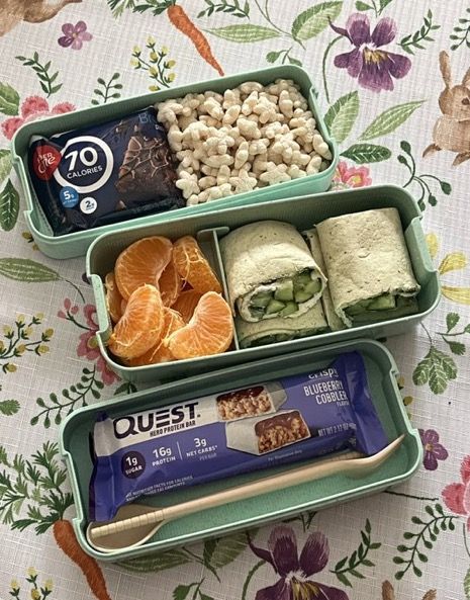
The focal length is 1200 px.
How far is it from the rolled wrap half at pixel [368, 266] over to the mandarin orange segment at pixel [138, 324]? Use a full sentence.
The vector from the rolled wrap half at pixel [368, 266] to the mandarin orange segment at pixel [138, 324] has a length of 13.0 centimetres.
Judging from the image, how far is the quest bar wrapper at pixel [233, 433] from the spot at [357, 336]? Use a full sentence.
Measured in 3D, the distance from the quest bar wrapper at pixel [233, 433] to the spot at [357, 336] is 8.8 centimetres.
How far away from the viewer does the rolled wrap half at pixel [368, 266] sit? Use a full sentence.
The camera is separated from the rolled wrap half at pixel [368, 266] by 66.0 centimetres.
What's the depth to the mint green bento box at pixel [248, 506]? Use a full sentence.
Relative to the camera, the mint green bento box at pixel [248, 506] sits at a depth of 65.2 centimetres.
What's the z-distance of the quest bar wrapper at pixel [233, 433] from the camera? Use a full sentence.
The depth of the quest bar wrapper at pixel [233, 433] is 64.8 centimetres.
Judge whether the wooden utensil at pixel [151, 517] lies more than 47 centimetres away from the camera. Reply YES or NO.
YES
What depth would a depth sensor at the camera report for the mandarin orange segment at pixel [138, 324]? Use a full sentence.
The depth of the mandarin orange segment at pixel [138, 324] is 64.1 centimetres.
